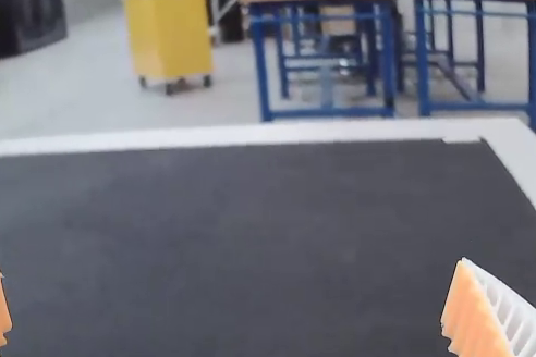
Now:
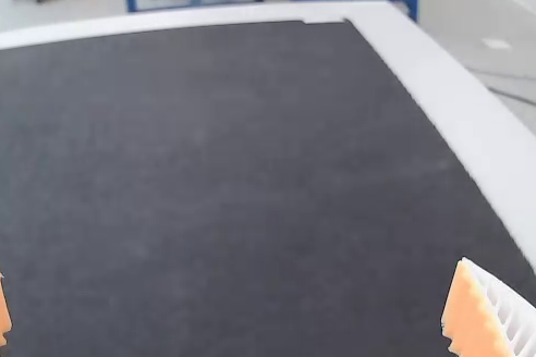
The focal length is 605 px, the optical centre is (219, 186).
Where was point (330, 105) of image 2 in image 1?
[467, 229]
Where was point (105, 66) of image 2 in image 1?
[251, 179]
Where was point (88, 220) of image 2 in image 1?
[239, 335]
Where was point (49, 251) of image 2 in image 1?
out of view
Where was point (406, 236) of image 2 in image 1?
out of view
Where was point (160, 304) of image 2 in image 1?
out of view
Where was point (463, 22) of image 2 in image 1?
out of view
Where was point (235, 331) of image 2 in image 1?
out of view
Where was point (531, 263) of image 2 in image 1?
out of view
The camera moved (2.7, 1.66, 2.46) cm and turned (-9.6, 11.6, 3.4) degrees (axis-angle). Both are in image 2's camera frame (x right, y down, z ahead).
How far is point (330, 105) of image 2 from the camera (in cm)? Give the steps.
Match in image 1: (467, 229)
Lens distortion: too large to triangulate
Estimated depth: about 64.7 cm
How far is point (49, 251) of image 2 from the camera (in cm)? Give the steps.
Match in image 1: out of view, so can't triangulate
Estimated depth: about 44.6 cm
